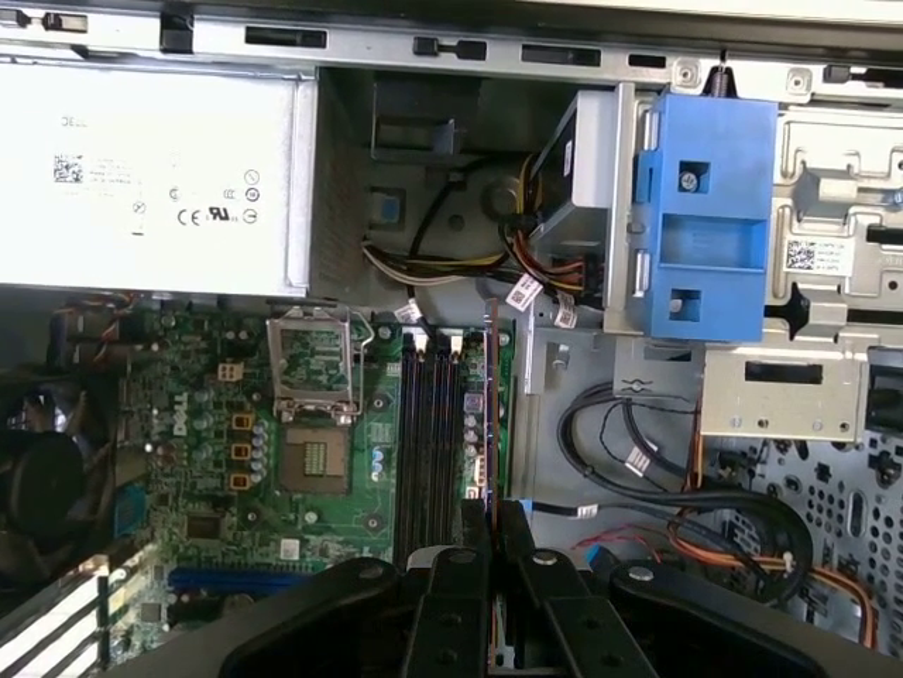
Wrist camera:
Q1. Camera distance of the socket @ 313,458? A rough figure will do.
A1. 342 mm

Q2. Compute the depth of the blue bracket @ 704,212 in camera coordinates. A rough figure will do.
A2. 186 mm

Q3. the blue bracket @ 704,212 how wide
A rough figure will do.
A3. 45 mm

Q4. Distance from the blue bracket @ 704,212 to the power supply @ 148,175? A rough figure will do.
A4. 192 mm

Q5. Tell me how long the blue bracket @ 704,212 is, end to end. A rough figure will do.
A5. 81 mm

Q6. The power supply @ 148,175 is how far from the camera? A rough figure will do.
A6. 194 mm

